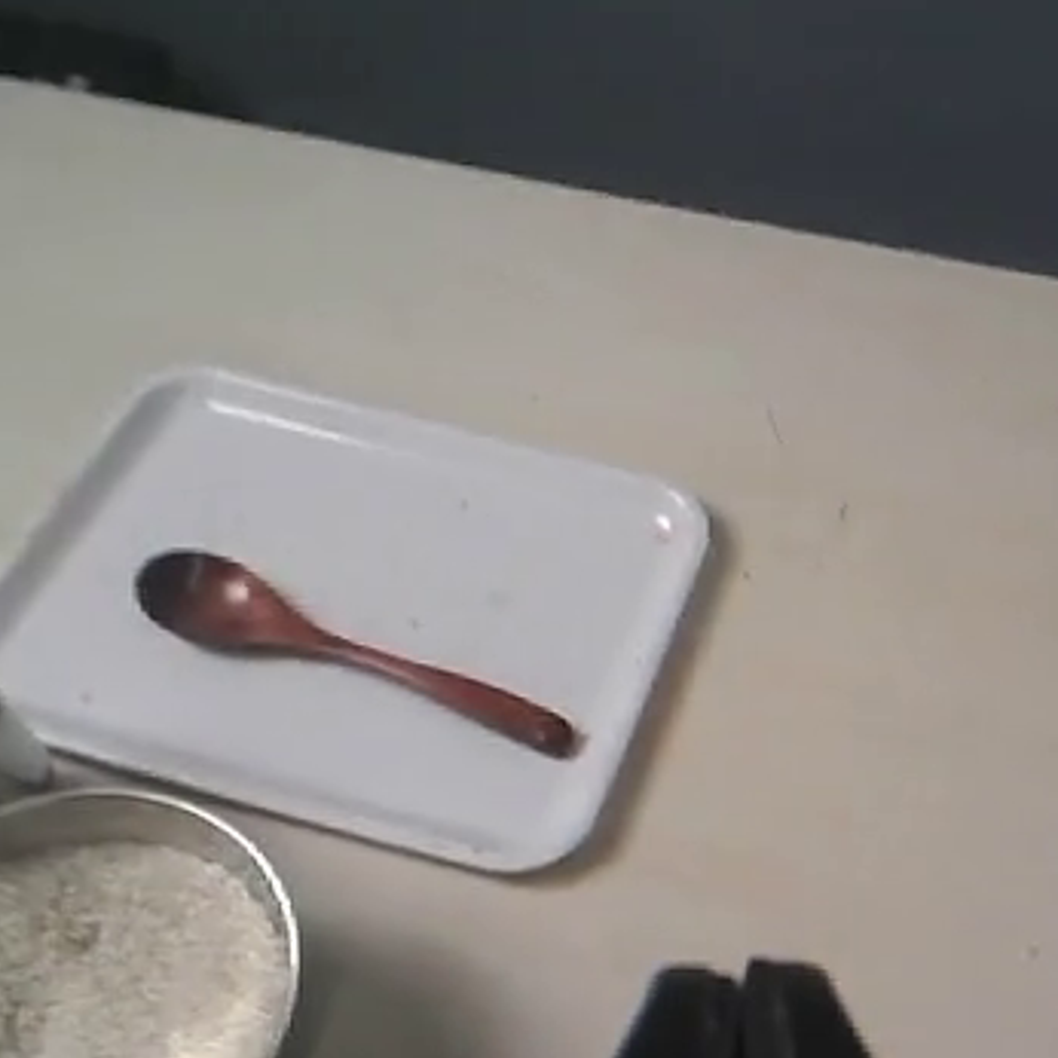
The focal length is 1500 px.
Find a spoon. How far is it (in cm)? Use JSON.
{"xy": [209, 597], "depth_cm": 59.4}
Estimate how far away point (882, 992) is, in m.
0.517
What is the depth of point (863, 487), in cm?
66.0
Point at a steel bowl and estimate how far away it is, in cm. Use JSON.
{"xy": [71, 817], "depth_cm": 46.9}
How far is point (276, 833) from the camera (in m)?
0.544
